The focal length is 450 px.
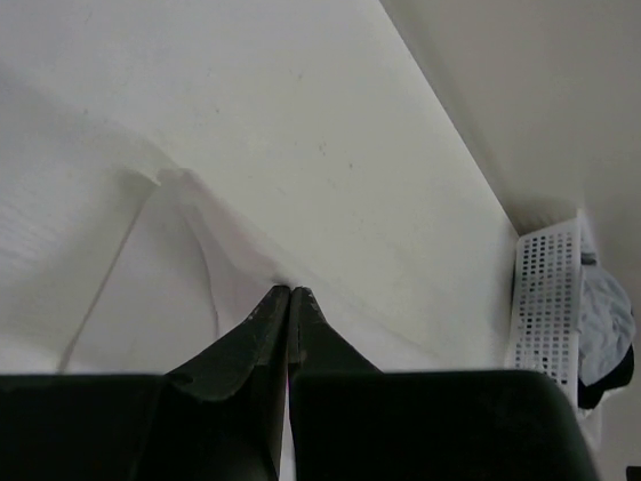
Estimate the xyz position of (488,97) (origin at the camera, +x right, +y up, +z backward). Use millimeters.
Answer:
(220, 187, -592)

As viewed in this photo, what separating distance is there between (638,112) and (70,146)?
62.1 cm

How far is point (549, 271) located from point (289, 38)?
0.576m

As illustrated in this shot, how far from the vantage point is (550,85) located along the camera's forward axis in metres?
0.550

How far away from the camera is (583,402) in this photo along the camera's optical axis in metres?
0.766

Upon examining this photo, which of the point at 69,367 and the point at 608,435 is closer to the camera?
the point at 69,367

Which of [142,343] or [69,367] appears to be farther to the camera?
[142,343]

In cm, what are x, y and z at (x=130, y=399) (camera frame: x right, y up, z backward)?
(-1.4, -1.2, -3.2)

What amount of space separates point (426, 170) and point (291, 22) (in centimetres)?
24.8

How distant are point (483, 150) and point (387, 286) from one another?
1.123ft

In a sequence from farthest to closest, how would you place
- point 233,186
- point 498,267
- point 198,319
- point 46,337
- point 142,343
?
point 498,267
point 233,186
point 198,319
point 142,343
point 46,337

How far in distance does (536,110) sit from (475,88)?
0.279 ft

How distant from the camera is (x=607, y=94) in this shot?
542mm

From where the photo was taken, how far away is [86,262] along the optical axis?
22.0 cm

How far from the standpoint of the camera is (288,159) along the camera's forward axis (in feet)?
1.130

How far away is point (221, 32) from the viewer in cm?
30.1

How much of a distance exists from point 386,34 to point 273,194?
26.5cm

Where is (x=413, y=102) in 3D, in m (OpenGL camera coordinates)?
(0.107, 0.160, -0.520)

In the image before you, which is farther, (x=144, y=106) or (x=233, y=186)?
(x=233, y=186)

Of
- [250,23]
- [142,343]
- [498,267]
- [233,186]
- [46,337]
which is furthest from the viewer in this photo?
[498,267]

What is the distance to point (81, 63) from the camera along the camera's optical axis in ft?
0.739

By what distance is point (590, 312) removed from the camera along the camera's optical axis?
2.206 ft

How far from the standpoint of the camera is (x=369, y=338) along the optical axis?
41.3cm
